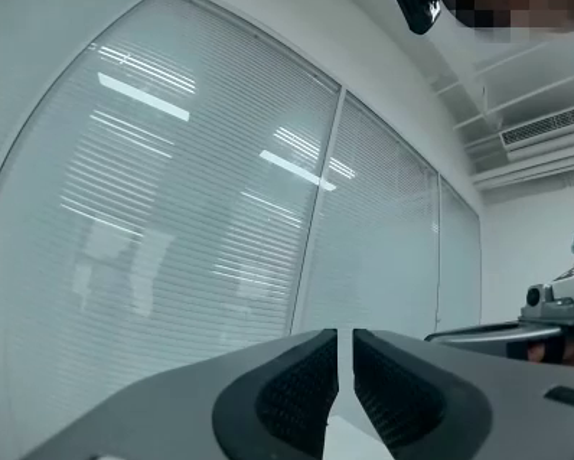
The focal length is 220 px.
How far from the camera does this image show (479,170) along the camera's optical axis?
1.981 m

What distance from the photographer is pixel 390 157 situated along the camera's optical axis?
1204 mm

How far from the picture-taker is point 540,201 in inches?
53.65

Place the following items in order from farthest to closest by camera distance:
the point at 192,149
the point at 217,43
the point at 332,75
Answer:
the point at 332,75 → the point at 217,43 → the point at 192,149

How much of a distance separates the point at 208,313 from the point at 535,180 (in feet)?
10.558

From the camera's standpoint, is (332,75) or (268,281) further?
(332,75)

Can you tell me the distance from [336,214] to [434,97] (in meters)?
1.970

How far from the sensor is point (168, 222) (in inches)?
25.66

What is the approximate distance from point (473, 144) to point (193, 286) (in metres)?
2.944

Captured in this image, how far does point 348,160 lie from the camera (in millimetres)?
1036

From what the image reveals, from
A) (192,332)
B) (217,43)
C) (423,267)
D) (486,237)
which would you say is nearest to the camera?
(192,332)

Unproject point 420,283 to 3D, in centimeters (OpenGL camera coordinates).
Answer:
(80.1, -33.8, -114.6)

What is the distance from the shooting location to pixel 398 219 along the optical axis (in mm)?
1145

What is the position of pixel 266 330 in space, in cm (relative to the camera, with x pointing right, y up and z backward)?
(-8.2, -35.4, -74.3)

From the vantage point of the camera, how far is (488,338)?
112mm

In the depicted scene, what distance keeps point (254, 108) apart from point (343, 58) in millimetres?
799

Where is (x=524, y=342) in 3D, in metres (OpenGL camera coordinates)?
(0.167, -0.087, -0.090)

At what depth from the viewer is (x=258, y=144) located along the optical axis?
83.3 centimetres

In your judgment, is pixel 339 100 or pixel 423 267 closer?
pixel 339 100

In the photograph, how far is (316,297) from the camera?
841 mm

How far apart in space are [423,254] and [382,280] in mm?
433

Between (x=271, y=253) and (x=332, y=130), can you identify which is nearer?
(x=271, y=253)

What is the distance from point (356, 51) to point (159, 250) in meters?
1.636
